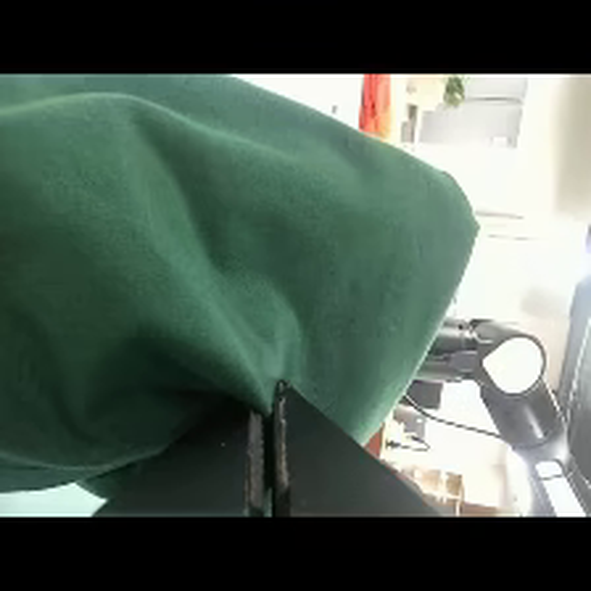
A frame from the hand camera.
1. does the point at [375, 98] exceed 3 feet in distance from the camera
yes
